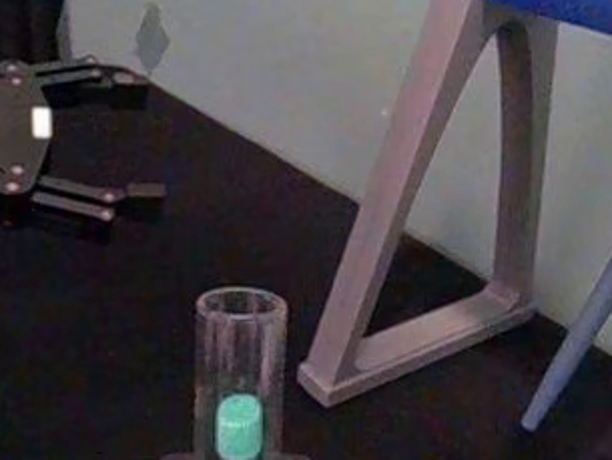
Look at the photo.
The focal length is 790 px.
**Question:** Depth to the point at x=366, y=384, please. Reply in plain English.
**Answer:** The point at x=366, y=384 appears at a camera distance of 422 mm.

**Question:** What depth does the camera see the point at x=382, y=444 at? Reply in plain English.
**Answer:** The point at x=382, y=444 appears at a camera distance of 392 mm.

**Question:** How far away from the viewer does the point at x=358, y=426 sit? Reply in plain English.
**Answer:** Along the camera's viewing axis, the point at x=358, y=426 is 402 mm out.

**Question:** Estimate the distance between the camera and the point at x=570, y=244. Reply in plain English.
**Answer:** The distance between the lens and the point at x=570, y=244 is 488 mm.

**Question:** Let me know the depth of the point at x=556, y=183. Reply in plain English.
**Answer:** Seen from the camera, the point at x=556, y=183 lies at a depth of 486 mm.

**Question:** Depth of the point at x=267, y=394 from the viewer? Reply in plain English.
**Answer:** The point at x=267, y=394 lies at roughly 141 mm from the camera.

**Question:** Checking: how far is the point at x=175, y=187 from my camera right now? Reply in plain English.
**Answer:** In camera coordinates, the point at x=175, y=187 has a depth of 611 mm.

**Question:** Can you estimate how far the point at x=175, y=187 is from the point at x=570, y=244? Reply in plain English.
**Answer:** The distance of the point at x=570, y=244 from the point at x=175, y=187 is about 287 mm.

